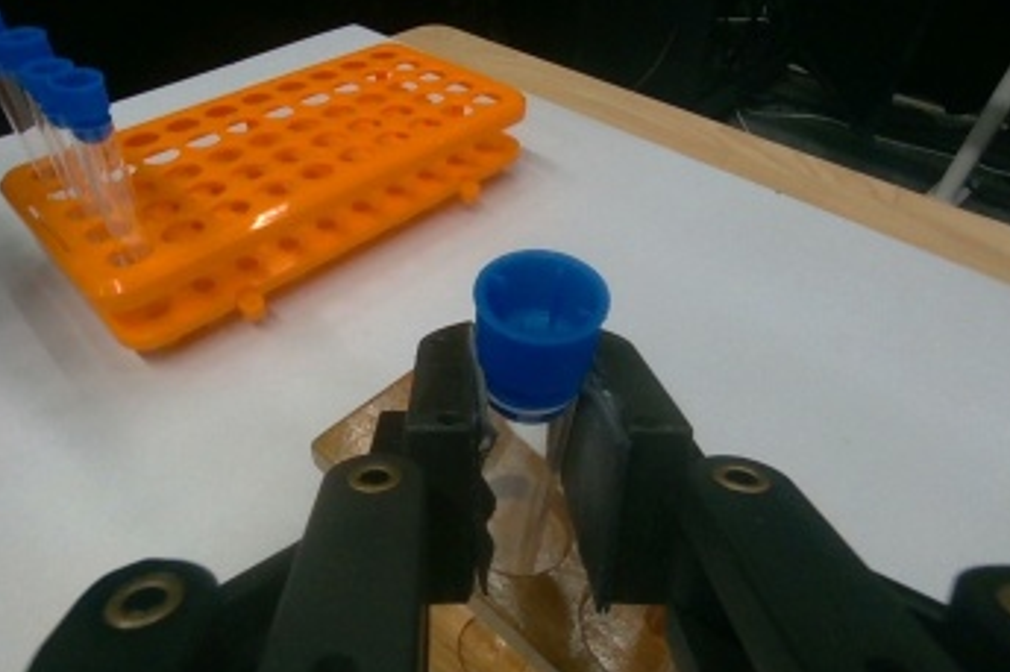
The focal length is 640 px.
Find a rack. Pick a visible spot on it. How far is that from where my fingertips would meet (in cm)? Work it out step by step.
Where the fingertips would meet: at (507, 382), depth ~ 11.2 cm
Rack: at (306, 156), depth ~ 30.5 cm
Forward = object depth - fingertip depth = 30.5 - 11.2 = 19.3 cm
Right of the fingertips ~ -8.1 cm
Down from the fingertips ~ -9.7 cm
Total distance = sqrt(forward**2 + right**2 + down**2) = sqrt(19.3**2 + (-8.1)**2 + (-9.7)**2) = 23.1 cm
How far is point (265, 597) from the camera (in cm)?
6.3
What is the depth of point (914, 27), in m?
1.288
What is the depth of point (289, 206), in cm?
27.7
